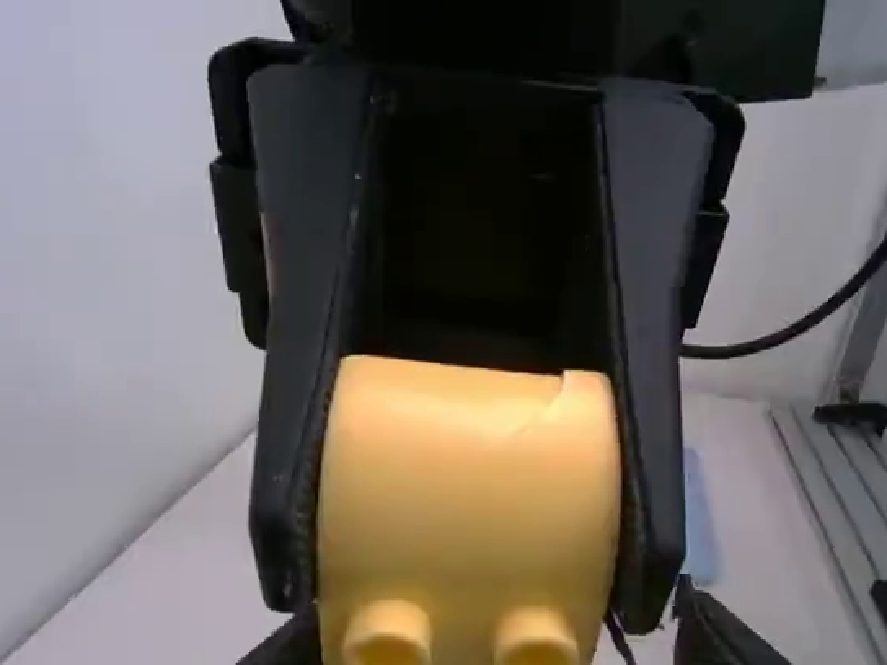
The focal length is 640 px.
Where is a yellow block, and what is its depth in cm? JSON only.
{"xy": [463, 524], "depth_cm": 6.5}
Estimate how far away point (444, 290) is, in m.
0.130
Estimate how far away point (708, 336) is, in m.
0.932
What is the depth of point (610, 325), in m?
0.077
